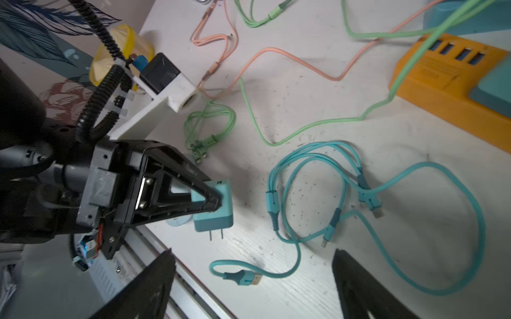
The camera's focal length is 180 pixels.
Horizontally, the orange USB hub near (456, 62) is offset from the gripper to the right.
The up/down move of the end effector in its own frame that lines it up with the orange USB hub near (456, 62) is 9 centimeters up.
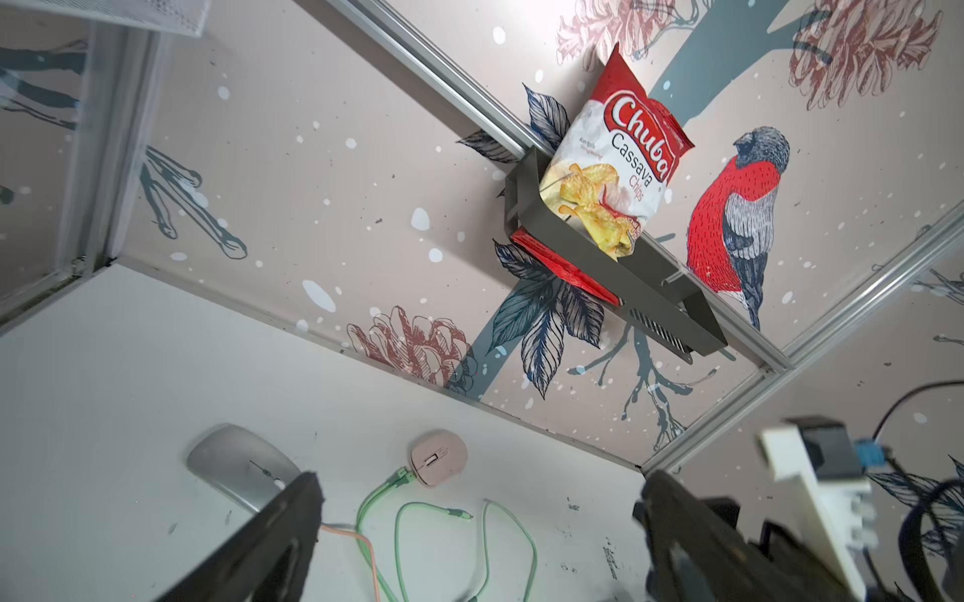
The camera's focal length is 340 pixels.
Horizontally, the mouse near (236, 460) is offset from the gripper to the left.
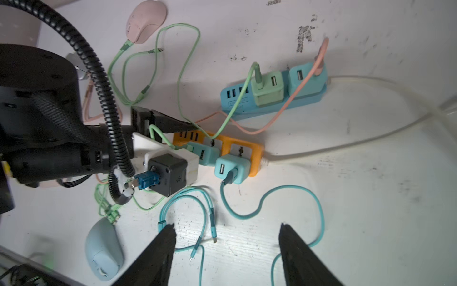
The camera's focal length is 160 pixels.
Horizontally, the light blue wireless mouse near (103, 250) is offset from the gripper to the left.
